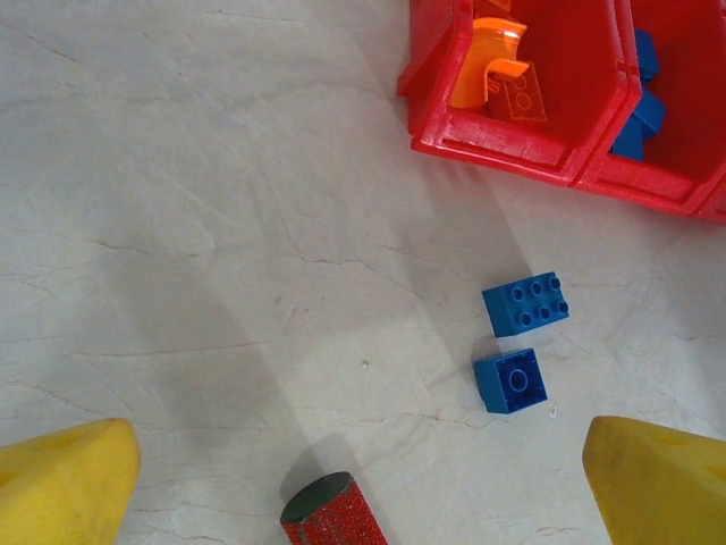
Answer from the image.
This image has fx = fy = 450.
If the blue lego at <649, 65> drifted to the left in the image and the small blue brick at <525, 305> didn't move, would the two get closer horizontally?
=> Yes
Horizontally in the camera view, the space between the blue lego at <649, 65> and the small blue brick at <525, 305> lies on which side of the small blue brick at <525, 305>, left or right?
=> Right
